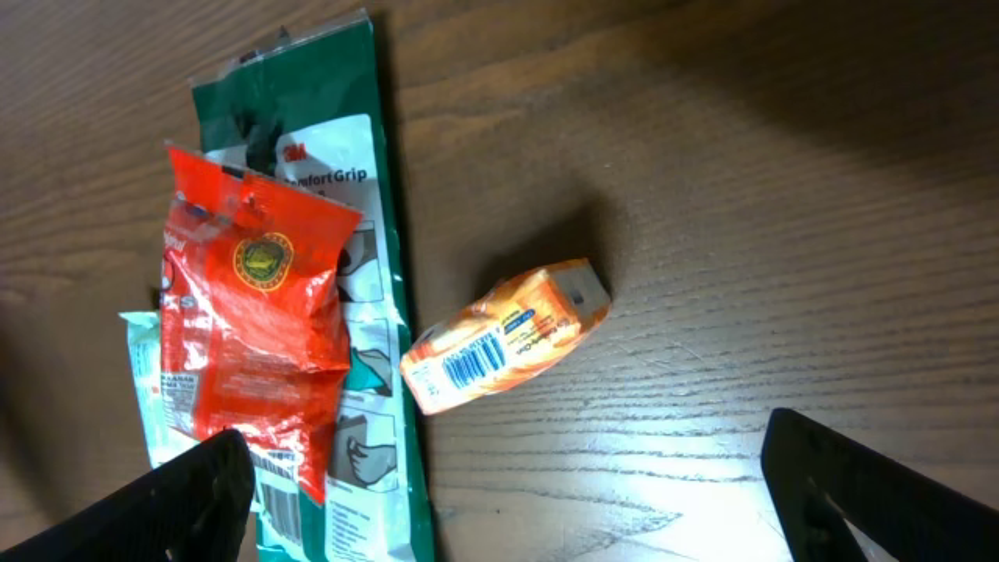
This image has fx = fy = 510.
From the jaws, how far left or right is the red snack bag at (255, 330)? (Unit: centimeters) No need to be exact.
left by 11
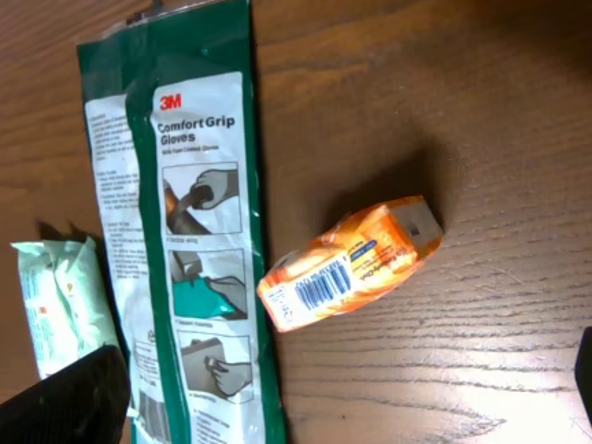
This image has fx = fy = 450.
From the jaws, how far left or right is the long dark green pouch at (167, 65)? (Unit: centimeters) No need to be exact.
left by 10
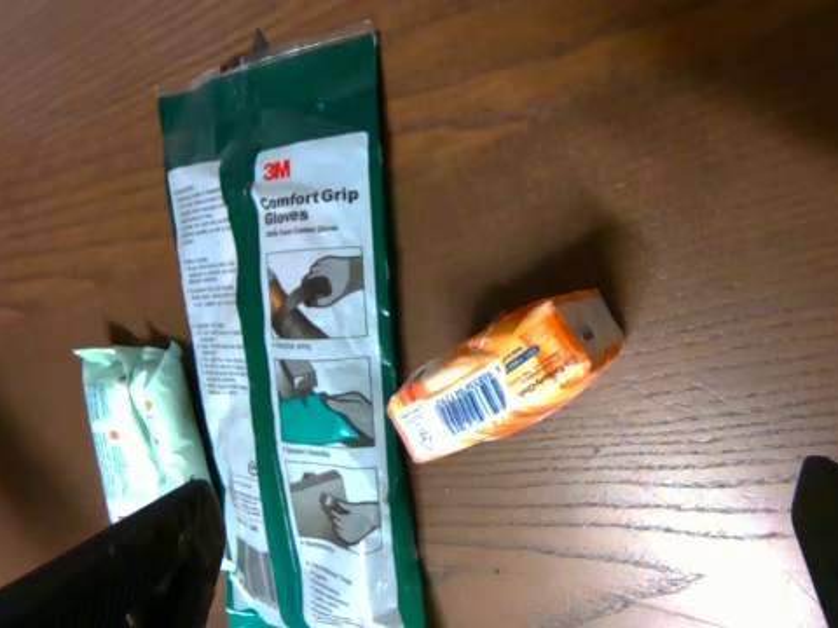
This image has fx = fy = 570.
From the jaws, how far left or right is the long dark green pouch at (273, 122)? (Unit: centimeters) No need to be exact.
left by 10
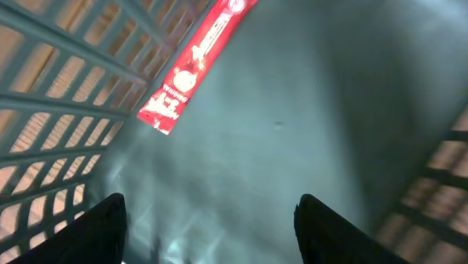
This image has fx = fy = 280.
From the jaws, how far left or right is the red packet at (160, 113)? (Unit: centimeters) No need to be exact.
left by 4
